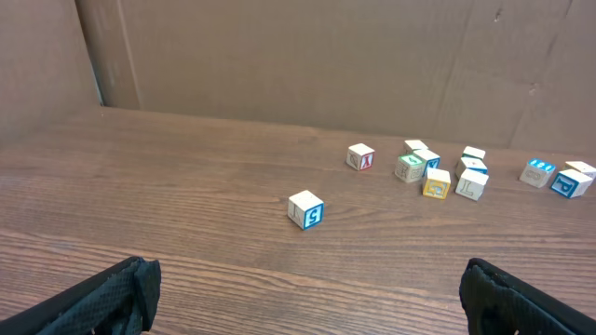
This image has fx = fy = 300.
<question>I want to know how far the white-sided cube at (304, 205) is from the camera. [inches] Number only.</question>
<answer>14</answer>
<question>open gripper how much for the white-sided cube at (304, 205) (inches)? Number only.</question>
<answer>2</answer>
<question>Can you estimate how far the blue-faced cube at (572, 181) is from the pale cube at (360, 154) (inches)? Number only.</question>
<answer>12</answer>
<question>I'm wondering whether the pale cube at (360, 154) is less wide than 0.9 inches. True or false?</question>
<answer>False.</answer>
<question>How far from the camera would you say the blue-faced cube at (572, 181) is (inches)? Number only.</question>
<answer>17</answer>
